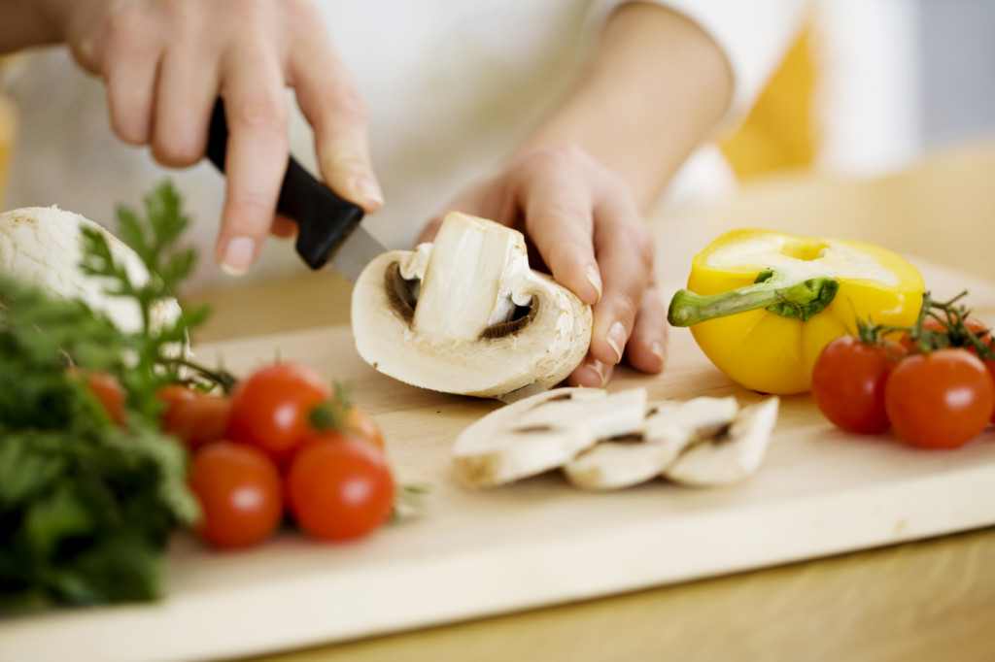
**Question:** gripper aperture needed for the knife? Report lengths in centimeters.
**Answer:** 2.4

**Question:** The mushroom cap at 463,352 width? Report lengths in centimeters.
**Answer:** 8.0

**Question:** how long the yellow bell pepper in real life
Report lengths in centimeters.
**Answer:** 8.6

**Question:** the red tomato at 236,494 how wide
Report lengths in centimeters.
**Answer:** 2.8

